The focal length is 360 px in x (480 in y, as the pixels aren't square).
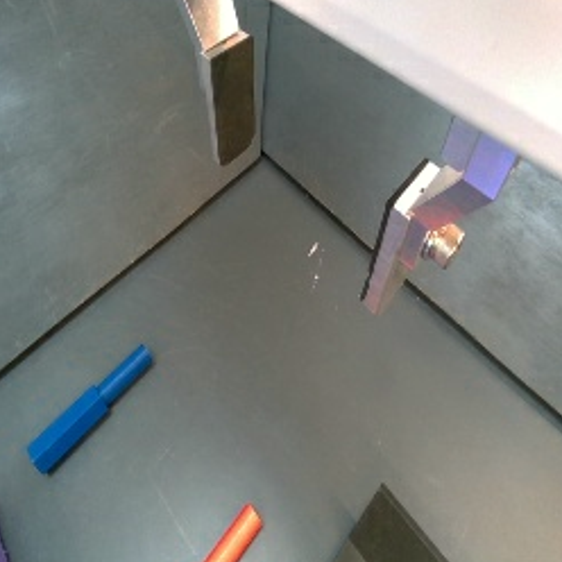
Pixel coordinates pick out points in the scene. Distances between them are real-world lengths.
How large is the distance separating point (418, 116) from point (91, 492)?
0.38 metres

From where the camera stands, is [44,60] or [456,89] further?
[44,60]

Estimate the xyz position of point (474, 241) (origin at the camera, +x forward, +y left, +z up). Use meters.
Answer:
(0.323, -0.176, 0.027)

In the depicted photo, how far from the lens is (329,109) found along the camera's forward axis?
39.5 centimetres

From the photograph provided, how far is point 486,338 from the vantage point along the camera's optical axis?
0.32m

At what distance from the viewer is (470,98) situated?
65mm

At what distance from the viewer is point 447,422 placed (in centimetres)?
29.4

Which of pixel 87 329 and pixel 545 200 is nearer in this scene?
pixel 545 200

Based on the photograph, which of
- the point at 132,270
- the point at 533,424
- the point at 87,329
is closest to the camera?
the point at 533,424

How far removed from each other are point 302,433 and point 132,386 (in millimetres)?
149

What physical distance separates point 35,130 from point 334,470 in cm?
33.5

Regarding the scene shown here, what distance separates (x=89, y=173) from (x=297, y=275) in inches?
8.41

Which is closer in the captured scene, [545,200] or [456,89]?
[456,89]

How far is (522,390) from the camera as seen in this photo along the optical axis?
30.8 cm

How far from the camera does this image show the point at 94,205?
0.34 metres

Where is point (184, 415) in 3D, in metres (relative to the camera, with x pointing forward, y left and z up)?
(0.294, 0.080, -0.084)

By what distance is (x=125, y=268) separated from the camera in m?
0.36

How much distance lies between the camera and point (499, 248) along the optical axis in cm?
31.3

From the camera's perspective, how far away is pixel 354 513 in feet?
0.86

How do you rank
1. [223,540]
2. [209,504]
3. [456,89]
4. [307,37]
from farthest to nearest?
[307,37]
[209,504]
[223,540]
[456,89]

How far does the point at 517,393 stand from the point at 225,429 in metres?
0.25

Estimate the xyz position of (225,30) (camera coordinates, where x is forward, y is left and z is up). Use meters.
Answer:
(0.123, 0.019, 0.065)

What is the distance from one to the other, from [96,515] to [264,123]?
348mm
